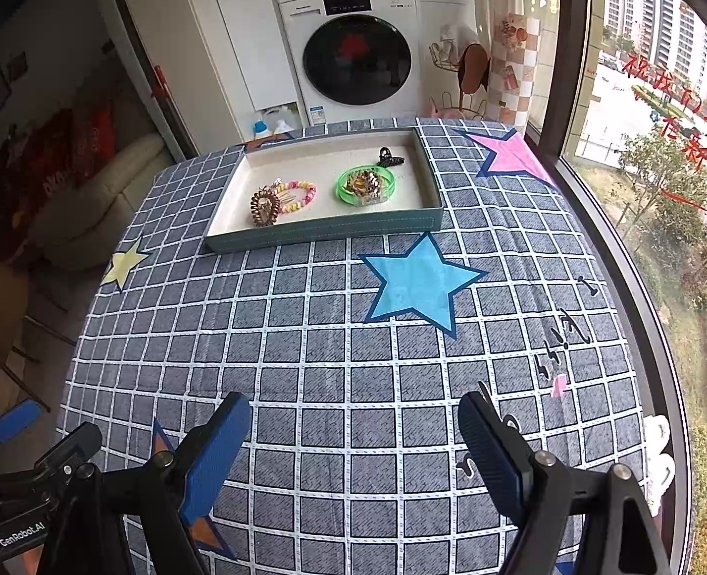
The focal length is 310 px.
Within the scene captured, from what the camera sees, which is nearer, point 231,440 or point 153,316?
point 231,440

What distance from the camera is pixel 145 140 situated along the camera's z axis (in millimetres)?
1041

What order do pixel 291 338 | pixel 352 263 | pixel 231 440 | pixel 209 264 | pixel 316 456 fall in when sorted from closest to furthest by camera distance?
pixel 231 440, pixel 316 456, pixel 291 338, pixel 352 263, pixel 209 264

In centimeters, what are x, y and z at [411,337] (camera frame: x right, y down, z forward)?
(5.3, 4.6, 27.6)

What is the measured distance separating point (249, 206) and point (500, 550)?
50.5 centimetres

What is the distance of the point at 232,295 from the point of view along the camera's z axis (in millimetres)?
333

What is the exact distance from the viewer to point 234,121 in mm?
1119

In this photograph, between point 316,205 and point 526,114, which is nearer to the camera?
point 316,205

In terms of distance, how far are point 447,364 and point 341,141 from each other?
38.2cm

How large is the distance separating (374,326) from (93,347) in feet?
1.365

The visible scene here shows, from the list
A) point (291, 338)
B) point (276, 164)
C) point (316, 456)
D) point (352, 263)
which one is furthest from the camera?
point (276, 164)

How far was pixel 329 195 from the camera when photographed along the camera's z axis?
15.85 inches

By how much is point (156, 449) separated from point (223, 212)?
0.319 meters

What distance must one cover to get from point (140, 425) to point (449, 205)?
45.7 cm

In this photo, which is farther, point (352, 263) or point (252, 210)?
point (252, 210)

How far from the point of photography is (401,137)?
448 mm

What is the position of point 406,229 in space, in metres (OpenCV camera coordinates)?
(0.060, -0.067, 0.343)

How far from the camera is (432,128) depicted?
0.489 meters

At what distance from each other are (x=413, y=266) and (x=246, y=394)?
213 millimetres

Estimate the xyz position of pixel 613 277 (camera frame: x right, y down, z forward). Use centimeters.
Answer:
(84.6, -5.8, 72.4)

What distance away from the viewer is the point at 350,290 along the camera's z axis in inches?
12.39

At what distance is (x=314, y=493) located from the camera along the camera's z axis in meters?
0.206

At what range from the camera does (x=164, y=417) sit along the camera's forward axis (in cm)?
25.7
